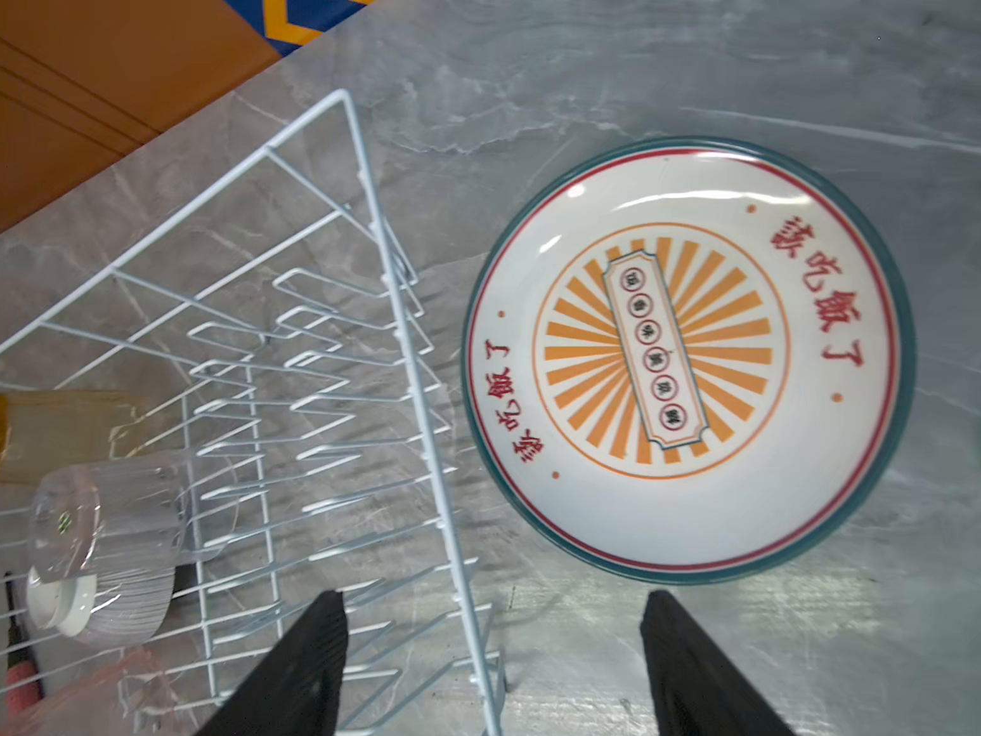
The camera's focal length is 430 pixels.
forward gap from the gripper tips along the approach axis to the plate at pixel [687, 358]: 133 millimetres.
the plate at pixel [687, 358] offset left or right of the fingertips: 97 millimetres right.
